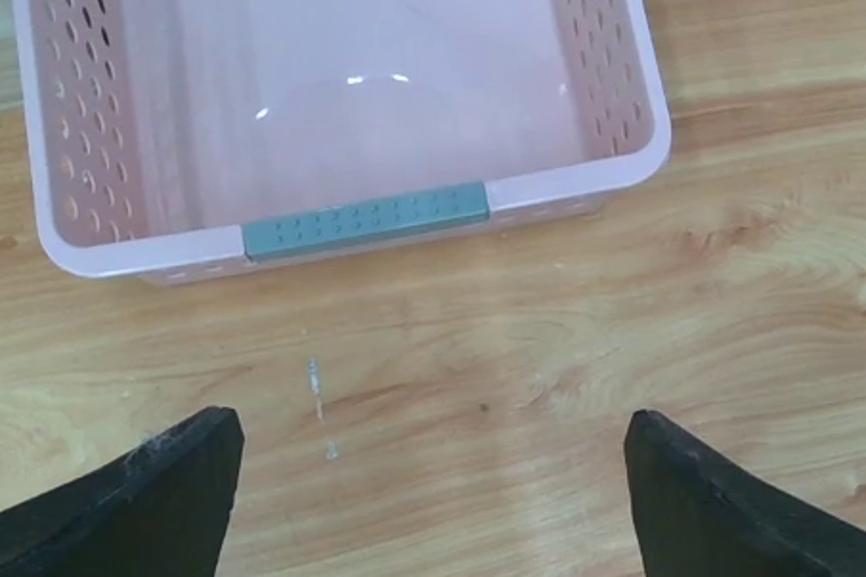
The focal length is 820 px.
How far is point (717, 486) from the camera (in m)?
0.105
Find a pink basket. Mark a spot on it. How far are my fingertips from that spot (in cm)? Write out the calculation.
Where the fingertips would meet: at (432, 433), depth ≈ 14.9 cm
Pink basket: at (339, 67), depth ≈ 35.8 cm
Ahead = object depth − fingertip depth = 35.8 − 14.9 = 20.9 cm
Right of the fingertips ≈ -4.9 cm
Down from the fingertips ≈ -13.2 cm
Distance = √(ahead² + right² + down²) = √(20.9² + (-4.9)² + (-13.2)²) = 25.2 cm
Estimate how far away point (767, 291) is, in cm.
34.9
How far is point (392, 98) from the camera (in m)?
0.357
